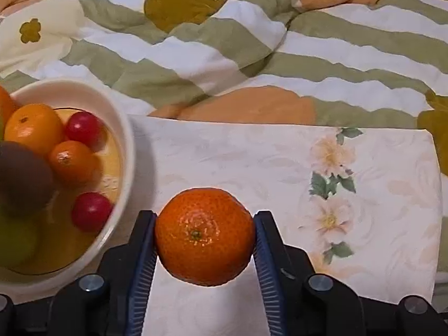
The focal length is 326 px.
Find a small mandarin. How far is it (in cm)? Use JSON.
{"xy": [205, 236], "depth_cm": 10.1}
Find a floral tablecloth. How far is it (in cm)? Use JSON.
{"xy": [361, 201], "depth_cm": 22.3}
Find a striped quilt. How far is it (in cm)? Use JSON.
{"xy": [255, 16], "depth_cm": 54.7}
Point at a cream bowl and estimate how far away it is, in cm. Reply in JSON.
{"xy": [126, 148], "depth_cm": 24.2}
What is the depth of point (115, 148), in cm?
27.1
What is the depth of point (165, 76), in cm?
48.9
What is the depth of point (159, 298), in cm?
21.1
